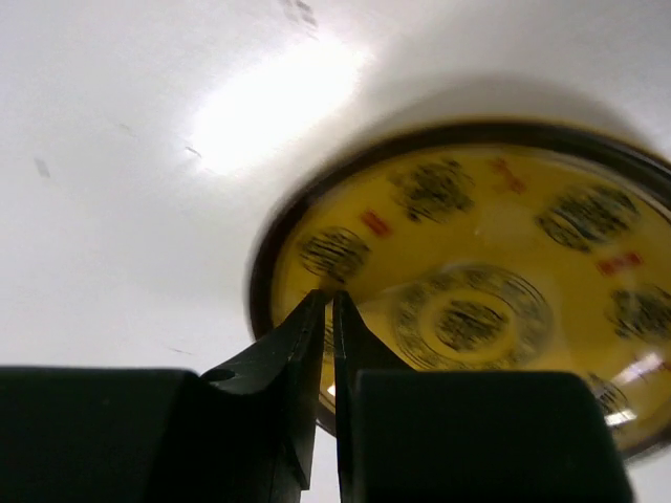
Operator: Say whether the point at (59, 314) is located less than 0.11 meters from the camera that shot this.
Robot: no
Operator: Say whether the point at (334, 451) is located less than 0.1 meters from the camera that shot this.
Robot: no
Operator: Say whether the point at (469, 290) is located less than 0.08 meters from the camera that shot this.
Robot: no
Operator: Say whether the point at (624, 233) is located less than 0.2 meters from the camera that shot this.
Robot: yes
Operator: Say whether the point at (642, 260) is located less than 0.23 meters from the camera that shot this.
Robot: yes
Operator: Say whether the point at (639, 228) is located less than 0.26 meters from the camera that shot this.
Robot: yes
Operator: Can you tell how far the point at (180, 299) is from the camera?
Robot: 0.173 meters
